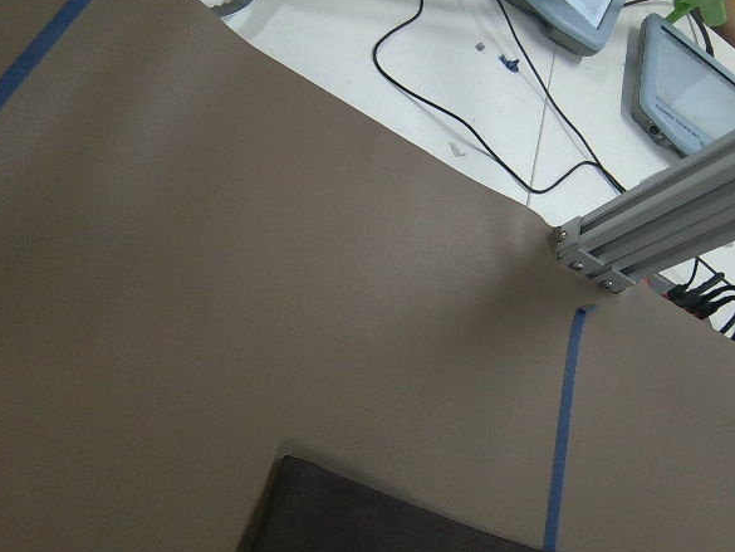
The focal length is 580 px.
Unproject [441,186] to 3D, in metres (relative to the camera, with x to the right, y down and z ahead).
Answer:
(0.055, -0.066, 0.430)

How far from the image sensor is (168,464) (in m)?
0.285

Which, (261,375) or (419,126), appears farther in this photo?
(419,126)

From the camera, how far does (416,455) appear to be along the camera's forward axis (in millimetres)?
346

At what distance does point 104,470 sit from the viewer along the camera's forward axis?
0.892 feet

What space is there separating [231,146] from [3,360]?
0.567 ft

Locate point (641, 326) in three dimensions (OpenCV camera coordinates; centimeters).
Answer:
(22.4, 4.1, 47.6)

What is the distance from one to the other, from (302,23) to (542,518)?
48.2 cm

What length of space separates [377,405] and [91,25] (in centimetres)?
28.2

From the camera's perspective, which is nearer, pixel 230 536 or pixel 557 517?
pixel 230 536

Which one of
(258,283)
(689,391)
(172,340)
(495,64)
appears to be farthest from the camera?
(495,64)

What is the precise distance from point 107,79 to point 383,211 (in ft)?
0.610

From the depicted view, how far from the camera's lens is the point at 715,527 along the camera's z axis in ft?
1.430

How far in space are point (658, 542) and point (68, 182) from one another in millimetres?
443

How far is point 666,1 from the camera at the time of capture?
93.8cm

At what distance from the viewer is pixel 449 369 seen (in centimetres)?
37.8

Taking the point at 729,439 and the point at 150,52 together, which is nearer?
the point at 150,52

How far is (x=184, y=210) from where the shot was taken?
1.098ft

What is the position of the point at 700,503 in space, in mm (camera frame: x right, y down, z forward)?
(252, 172, 437)

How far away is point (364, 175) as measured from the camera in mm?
403

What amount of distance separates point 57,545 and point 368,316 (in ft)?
0.648

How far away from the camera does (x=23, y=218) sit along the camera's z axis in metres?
0.295

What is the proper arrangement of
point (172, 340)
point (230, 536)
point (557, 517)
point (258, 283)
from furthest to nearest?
point (557, 517), point (258, 283), point (172, 340), point (230, 536)
